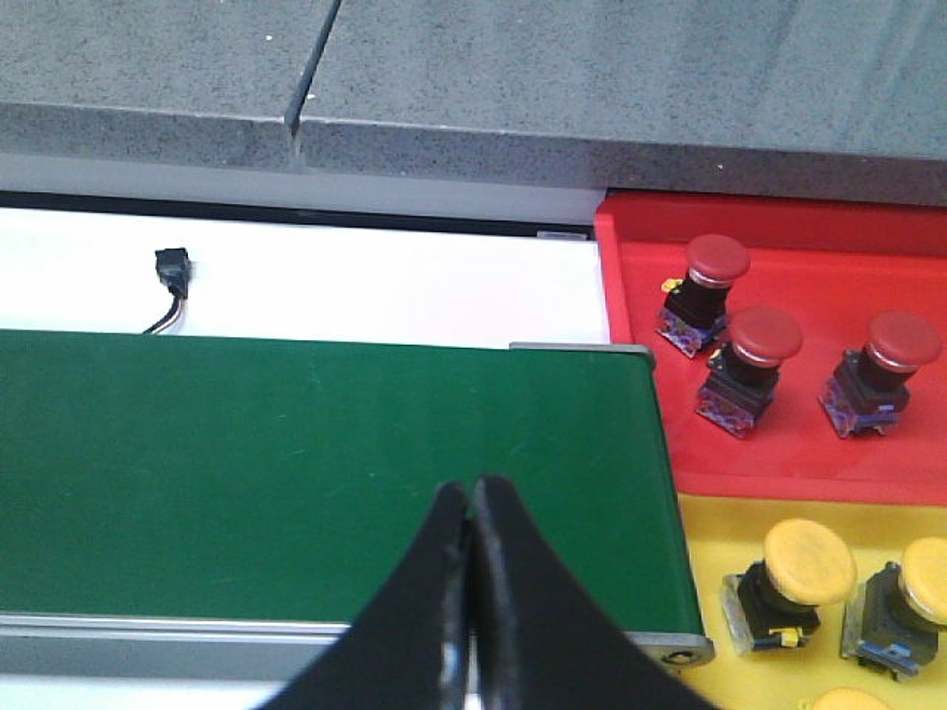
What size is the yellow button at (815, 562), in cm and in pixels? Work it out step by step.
Physical size ≈ 3.6 cm
Opposite edges: (765, 562), (854, 562)
Apparent size = 854 − 765 = 89 px
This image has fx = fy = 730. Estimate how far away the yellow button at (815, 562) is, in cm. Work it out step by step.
Depth = focal length × physical size ÷ apparent size = 730 × 3.6 ÷ 89 = 29.5 cm
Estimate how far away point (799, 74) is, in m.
0.55
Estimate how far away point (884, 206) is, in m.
0.52
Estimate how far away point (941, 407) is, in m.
0.46
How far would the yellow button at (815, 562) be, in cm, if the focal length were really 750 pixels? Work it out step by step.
Depth = focal length × physical size ÷ apparent size = 750 × 3.6 ÷ 89 = 30.3 cm
